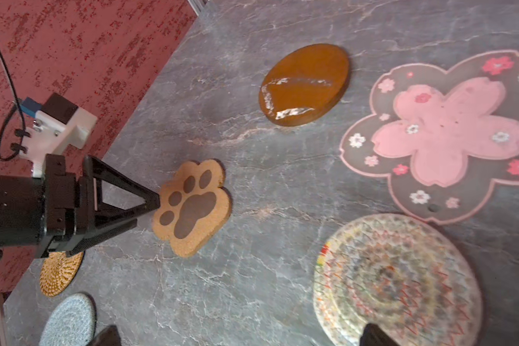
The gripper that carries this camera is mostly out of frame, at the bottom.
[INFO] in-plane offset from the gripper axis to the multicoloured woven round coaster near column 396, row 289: right by 11.6 cm, down by 5.4 cm
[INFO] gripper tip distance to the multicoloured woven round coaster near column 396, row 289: 14.8 cm
